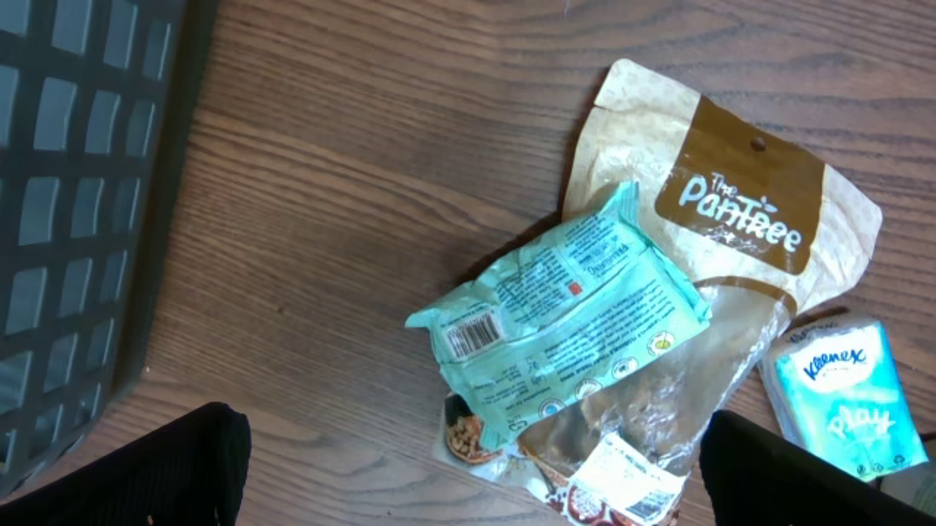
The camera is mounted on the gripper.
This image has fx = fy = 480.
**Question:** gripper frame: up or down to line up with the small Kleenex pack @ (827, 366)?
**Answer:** You'd move down.

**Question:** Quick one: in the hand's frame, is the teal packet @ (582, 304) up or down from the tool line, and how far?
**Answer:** You'd move 3.8 cm down.

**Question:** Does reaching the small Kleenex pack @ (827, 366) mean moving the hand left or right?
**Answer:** Right for the small Kleenex pack @ (827, 366).

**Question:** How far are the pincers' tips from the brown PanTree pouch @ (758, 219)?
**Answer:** Close to 17.6 cm.

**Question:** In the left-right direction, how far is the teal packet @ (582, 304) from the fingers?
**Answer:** Best guess: 5.2 cm to the right.

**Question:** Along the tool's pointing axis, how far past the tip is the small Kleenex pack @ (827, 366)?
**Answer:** Something like 10.7 cm.

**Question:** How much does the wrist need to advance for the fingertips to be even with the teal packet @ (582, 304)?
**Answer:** Still 11.4 cm.

